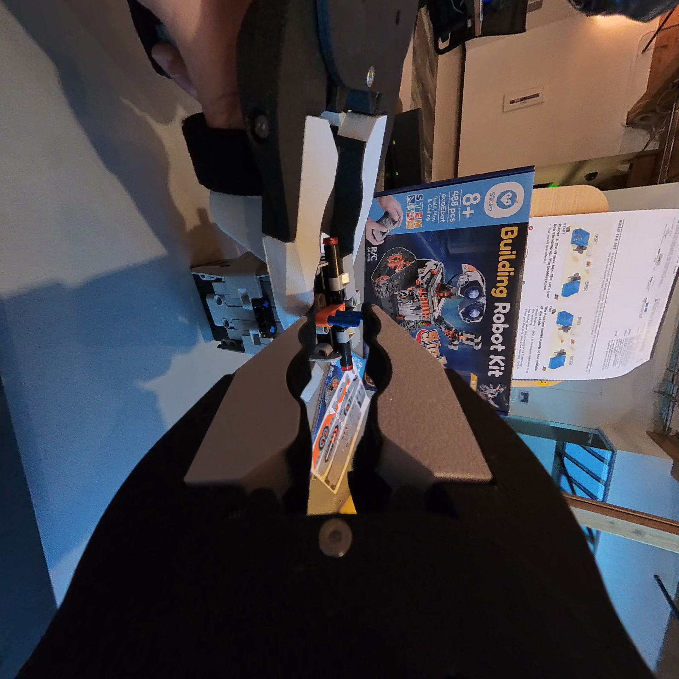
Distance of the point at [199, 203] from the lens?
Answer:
19.9 centimetres
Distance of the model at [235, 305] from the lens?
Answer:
17.7 centimetres
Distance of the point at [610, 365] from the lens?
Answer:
51.2 centimetres
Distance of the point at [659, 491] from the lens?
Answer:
326.1 centimetres
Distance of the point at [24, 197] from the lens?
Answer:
12.5 centimetres
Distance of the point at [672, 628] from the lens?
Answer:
336.9 centimetres
